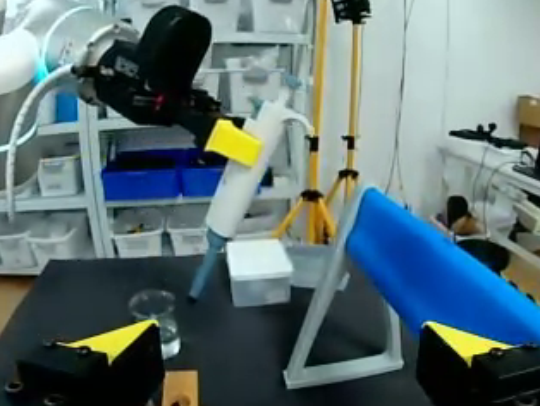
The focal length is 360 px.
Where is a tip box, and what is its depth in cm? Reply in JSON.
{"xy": [260, 272], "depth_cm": 59.1}
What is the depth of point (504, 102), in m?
2.77
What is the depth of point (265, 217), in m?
2.19
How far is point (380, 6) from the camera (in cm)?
227.5
